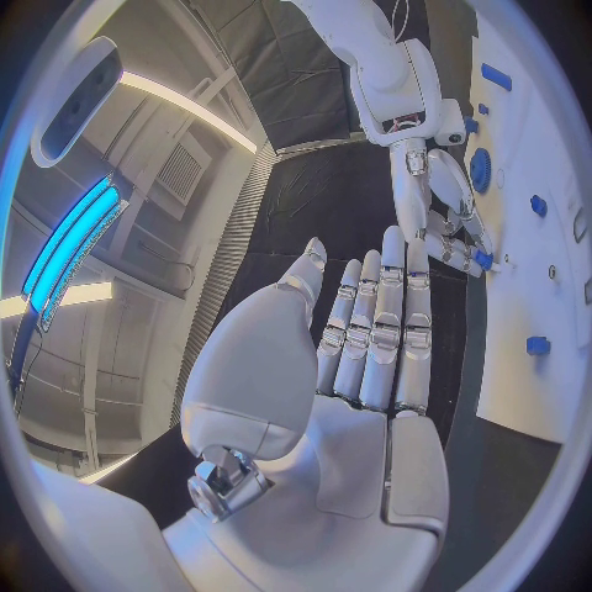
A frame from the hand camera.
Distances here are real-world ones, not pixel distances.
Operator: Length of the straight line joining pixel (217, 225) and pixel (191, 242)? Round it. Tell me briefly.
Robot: Around 0.5 m, point to point.
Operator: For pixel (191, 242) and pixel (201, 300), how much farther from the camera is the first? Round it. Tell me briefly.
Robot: Pixel (191, 242) is 0.4 m farther back.
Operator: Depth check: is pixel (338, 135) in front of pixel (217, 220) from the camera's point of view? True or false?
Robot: true
